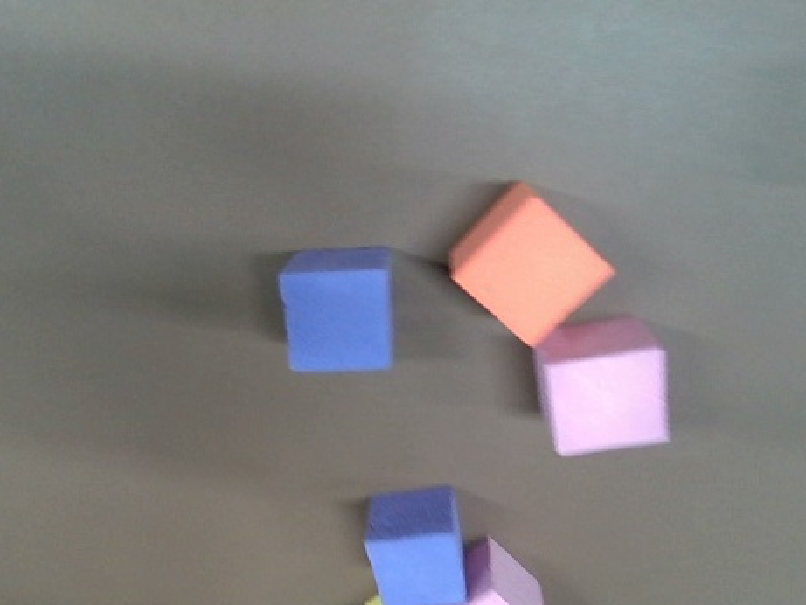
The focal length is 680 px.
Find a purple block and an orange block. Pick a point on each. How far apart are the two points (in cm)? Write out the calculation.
Purple block: pixel (600, 368), depth ≈ 37.6 cm
Orange block: pixel (523, 263), depth ≈ 35.3 cm
Offset in the image plane ≈ 7.3 cm
Depth offset = 37.6 - 35.3 = 2.3 cm
Straight-line distance = √(offset in the image plane² + depth offset²) = √(7.3² + 2.3²) = 7.7 cm
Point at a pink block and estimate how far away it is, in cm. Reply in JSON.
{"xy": [504, 593], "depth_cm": 46.0}
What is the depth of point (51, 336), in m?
0.475
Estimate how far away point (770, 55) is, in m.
0.351
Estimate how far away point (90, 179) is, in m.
0.424
